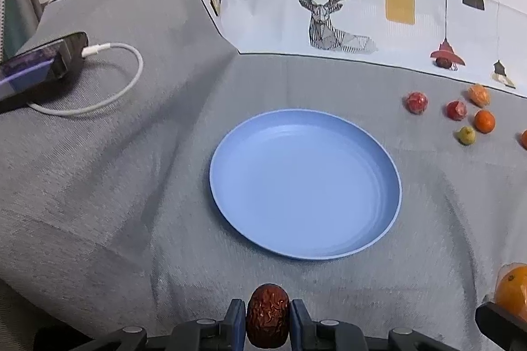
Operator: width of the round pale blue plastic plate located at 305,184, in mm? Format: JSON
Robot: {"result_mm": 200}
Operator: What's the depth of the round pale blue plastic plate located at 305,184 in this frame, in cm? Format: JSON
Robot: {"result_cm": 35.8}
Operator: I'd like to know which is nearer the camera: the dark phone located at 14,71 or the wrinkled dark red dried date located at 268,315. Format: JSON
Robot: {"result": "wrinkled dark red dried date"}
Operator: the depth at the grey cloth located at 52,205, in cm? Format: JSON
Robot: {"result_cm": 16.5}
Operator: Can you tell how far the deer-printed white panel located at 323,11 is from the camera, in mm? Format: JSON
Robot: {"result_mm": 529}
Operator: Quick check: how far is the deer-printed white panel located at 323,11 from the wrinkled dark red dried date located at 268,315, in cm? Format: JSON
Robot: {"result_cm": 59.8}
